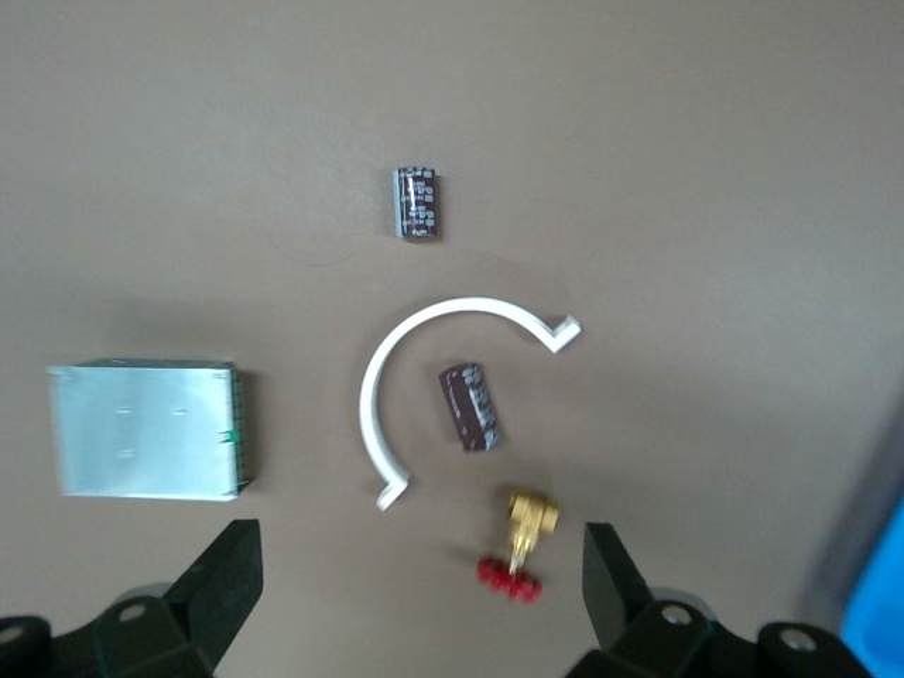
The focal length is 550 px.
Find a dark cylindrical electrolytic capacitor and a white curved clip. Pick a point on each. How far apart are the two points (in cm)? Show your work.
Dark cylindrical electrolytic capacitor: at (466, 391), depth ≈ 39.7 cm
White curved clip: at (557, 338), depth ≈ 38.9 cm
Gap in the image plane ≈ 7.5 cm
Depth gap = 39.7 - 38.9 = 0.8 cm
Straight-line distance = √(gap in the image plane² + depth gap²) = √(7.5² + 0.8²) = 7.5 cm
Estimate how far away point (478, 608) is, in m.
0.445
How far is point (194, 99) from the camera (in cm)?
39.4
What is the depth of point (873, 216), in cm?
39.0
